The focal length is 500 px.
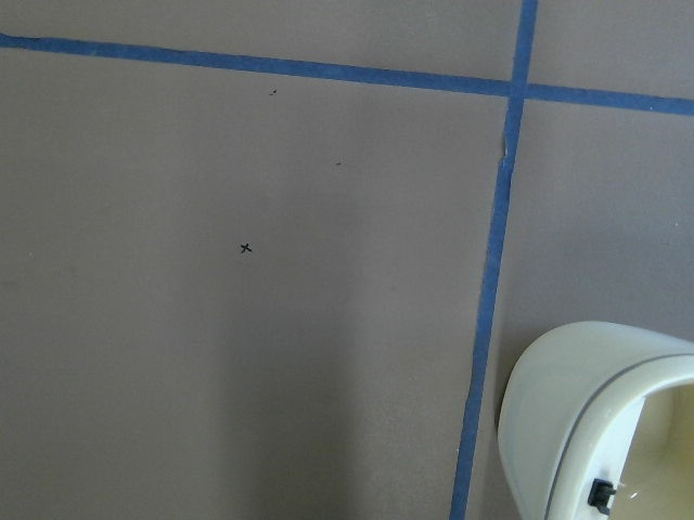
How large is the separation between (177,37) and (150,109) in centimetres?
5.3

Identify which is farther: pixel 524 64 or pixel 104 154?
pixel 104 154

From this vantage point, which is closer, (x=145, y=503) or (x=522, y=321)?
(x=522, y=321)

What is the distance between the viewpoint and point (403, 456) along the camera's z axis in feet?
1.132

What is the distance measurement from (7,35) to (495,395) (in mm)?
421

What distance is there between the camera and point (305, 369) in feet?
1.139

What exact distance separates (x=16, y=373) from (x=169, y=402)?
115 mm

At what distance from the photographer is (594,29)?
0.322 metres

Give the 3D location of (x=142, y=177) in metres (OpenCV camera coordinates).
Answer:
(-0.143, -0.056, 0.348)

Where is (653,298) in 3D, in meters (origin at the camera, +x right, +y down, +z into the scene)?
(0.200, 0.026, 0.328)

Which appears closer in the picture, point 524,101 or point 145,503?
point 524,101

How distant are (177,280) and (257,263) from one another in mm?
58

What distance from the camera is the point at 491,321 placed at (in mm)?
336

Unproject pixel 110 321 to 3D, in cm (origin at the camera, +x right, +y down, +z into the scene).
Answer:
(-16.9, 4.5, 35.5)

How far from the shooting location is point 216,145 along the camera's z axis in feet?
1.126

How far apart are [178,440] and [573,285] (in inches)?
11.51

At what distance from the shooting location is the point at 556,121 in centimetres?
32.7

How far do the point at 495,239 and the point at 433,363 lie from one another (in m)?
0.093

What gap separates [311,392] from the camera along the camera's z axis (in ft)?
1.141

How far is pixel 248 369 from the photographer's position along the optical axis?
350 millimetres

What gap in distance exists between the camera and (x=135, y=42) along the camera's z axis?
34.4 cm
